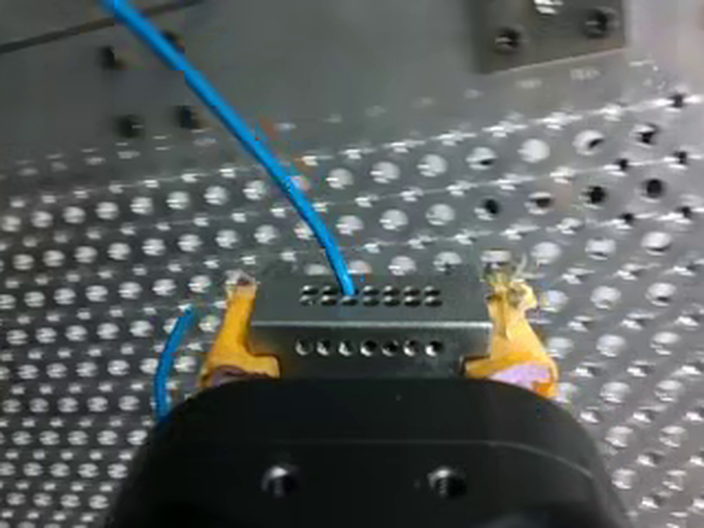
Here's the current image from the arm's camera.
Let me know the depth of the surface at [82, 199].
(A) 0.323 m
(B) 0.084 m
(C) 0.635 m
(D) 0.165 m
(A) 0.323 m
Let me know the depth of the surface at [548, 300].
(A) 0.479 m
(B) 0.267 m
(B) 0.267 m
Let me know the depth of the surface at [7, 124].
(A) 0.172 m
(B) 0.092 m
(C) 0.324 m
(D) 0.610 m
(C) 0.324 m
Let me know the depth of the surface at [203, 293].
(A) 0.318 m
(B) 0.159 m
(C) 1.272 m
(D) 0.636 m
(A) 0.318 m
